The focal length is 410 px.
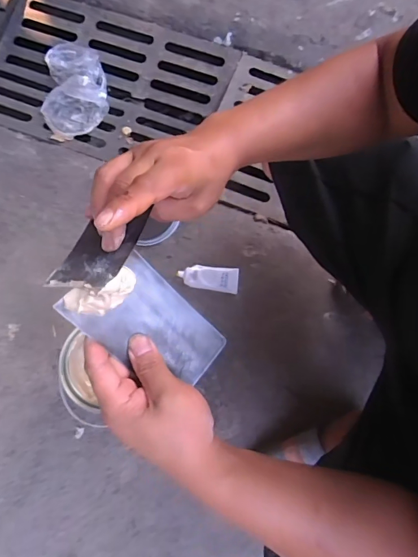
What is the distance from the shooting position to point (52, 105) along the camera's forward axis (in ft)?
3.28

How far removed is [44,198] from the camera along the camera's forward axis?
0.92 meters

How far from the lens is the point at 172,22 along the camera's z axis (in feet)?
3.48

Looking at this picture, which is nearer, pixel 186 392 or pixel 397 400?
pixel 186 392

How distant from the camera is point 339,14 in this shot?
1053 mm

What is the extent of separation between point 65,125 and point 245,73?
0.46 meters

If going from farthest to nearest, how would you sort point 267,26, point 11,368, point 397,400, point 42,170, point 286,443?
point 267,26 > point 42,170 > point 11,368 > point 286,443 > point 397,400

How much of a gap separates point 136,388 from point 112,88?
94.3 centimetres

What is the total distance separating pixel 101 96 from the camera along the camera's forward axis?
1.02m

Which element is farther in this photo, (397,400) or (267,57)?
(267,57)

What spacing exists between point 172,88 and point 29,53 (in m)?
0.39

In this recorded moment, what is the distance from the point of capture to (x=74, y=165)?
3.075 feet

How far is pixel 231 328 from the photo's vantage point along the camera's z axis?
2.813 feet

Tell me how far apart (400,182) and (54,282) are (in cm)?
44.4

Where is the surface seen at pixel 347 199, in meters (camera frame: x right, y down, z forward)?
(0.189, -0.108, 0.559)

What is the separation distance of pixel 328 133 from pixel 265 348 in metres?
0.55

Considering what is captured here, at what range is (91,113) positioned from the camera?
1.01 metres

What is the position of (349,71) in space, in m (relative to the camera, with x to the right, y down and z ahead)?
(0.132, -0.195, 0.385)

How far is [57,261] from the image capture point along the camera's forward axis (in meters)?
0.88

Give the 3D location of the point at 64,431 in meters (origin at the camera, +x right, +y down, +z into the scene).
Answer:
(-0.287, 0.304, 0.816)

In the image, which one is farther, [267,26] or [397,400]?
[267,26]

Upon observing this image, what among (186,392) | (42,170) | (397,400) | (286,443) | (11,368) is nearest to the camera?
(186,392)

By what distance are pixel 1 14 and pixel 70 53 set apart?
0.825 ft
